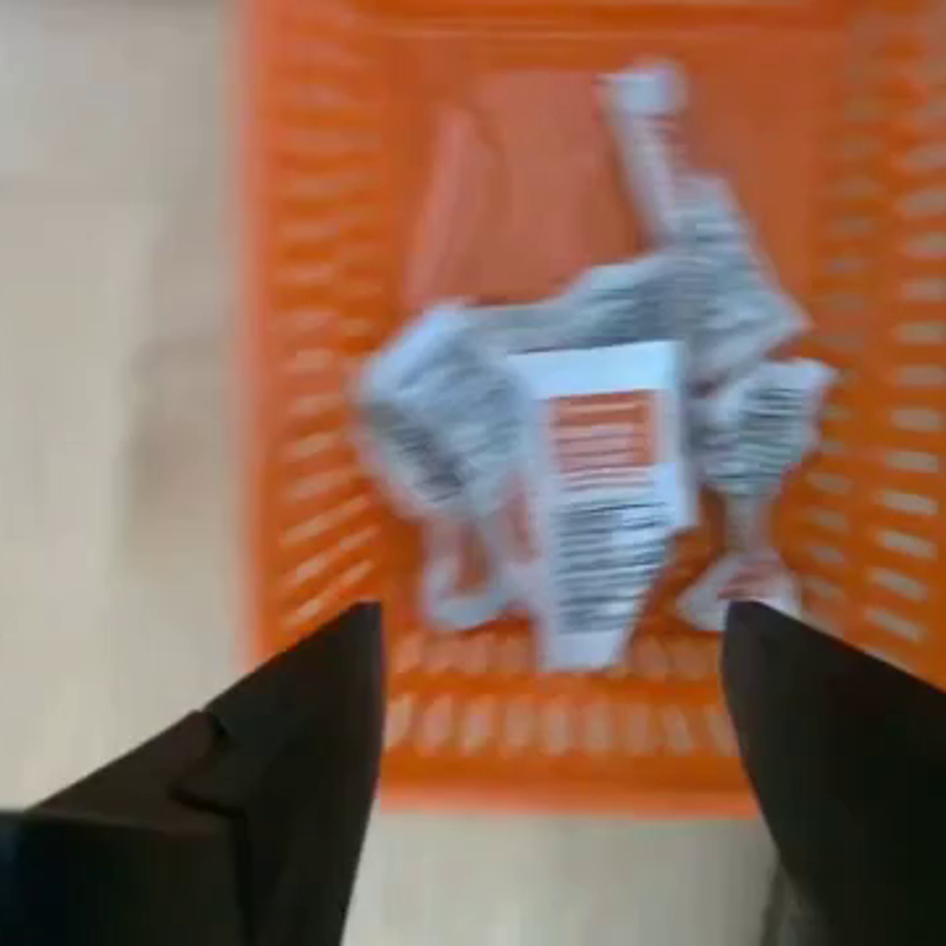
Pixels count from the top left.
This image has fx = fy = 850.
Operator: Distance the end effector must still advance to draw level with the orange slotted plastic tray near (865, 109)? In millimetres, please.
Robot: 74
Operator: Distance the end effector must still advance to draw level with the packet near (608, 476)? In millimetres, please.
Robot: 56
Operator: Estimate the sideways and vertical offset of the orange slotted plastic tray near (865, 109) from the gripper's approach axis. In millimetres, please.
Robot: 62 right, then 67 up
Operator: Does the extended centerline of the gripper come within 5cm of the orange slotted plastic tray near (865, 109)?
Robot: No
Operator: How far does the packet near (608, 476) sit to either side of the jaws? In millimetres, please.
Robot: 15 right
